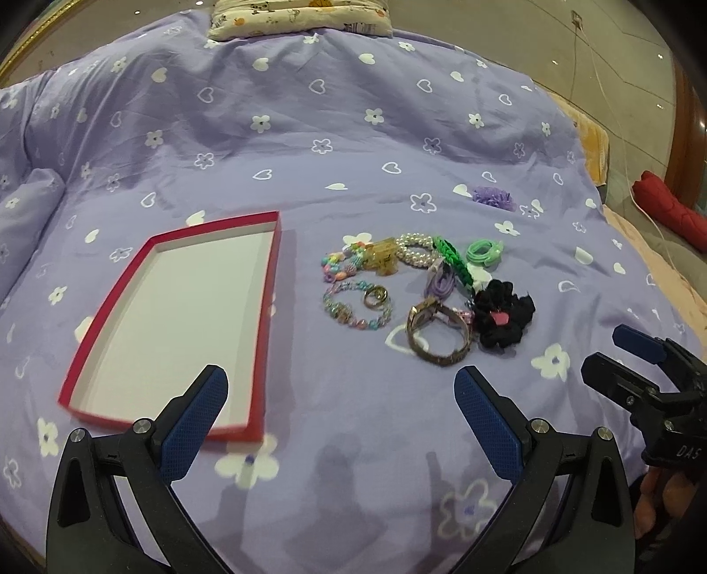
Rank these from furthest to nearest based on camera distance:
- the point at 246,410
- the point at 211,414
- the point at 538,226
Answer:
the point at 538,226 > the point at 246,410 > the point at 211,414

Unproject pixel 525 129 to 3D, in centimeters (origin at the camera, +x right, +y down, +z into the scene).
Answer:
(47.1, -41.1, 48.7)

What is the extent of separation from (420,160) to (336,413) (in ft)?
1.699

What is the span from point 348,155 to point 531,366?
48.6cm

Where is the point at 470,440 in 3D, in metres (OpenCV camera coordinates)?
(0.082, 0.095, 0.140)

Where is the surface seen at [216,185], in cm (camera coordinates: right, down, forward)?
(-22.8, -19.3, 43.8)

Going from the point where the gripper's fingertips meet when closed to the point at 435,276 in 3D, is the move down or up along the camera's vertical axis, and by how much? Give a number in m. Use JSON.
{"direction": "up", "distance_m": 0.049}

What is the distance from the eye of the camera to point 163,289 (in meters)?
0.281

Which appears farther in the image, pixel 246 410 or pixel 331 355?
pixel 331 355

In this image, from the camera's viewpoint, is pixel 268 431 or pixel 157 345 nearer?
pixel 268 431

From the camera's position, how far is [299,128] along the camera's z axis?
1.628 ft

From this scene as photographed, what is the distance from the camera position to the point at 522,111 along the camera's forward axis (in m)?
0.480

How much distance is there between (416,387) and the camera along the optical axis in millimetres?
183

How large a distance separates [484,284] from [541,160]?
1.819 feet

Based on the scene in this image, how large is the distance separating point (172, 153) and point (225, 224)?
284 mm

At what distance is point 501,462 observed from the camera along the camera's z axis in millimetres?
62

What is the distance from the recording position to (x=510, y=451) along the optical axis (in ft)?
0.191

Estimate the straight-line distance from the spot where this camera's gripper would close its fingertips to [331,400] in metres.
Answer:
0.063

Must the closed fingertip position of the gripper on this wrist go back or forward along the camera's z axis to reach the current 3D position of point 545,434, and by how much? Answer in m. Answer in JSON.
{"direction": "back", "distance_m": 0.074}

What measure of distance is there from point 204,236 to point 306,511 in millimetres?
356

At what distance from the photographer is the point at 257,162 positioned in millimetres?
475

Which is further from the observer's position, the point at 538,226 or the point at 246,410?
the point at 538,226

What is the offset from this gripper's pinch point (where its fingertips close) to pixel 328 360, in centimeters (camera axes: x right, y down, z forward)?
(-1.0, 2.0, 7.7)

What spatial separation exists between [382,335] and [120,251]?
0.415 metres

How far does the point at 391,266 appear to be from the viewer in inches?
11.36

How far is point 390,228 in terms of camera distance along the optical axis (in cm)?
35.2

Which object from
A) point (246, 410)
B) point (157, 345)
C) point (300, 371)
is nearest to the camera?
point (246, 410)
